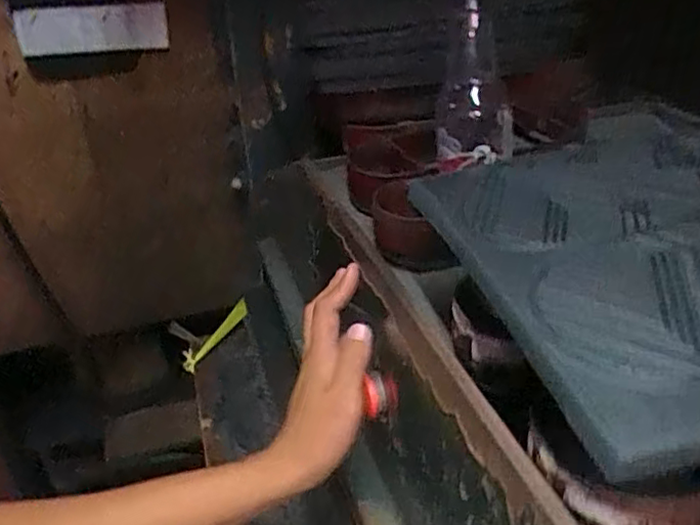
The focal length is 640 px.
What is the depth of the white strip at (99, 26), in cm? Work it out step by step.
Endpoints: (14, 34), (168, 25)
Physical span ≈ 22.3 cm
Apparent span = √((168 - 14)² + (34 - 25)²) = 154 px
Distance from the camera = focal length × physical span / apparent span = 640 × 22.3 / 154 = 92.7 cm
